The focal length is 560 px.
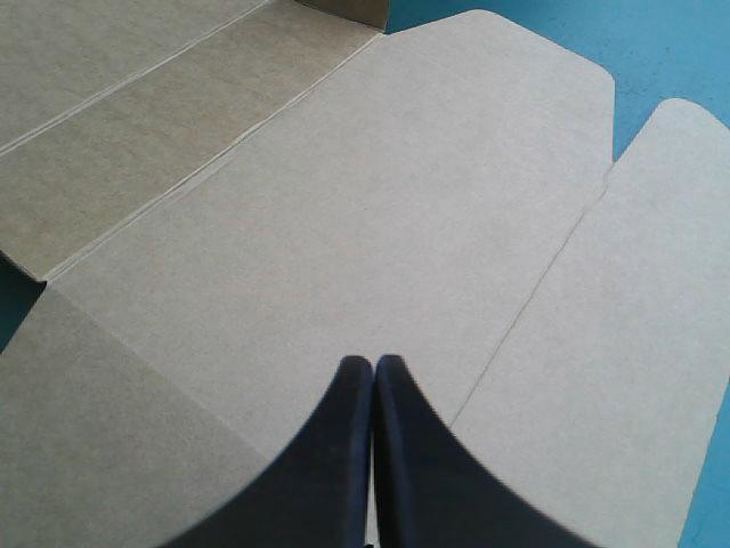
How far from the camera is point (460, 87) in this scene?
39.8 cm

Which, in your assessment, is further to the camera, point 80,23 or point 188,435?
point 80,23

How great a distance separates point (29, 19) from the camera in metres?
0.394

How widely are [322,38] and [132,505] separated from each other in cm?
32.6

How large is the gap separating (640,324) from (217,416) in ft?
0.699

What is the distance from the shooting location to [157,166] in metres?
0.323

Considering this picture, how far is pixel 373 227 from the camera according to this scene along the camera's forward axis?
312 mm

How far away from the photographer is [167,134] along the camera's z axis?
0.339 metres

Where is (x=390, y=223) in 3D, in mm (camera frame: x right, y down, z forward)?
(15, -14, 315)

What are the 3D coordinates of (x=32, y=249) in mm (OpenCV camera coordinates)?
(-163, 1, 280)

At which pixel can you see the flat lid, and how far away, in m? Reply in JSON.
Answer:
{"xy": [376, 194], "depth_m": 0.327}

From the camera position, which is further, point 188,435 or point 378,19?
point 378,19

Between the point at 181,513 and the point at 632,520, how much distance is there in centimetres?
18.0

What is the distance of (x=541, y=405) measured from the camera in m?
0.259

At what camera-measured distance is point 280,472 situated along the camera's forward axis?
7.6cm

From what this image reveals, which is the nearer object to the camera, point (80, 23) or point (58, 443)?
point (58, 443)

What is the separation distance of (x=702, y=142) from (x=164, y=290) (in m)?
0.358

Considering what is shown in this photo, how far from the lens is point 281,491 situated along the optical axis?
0.071m
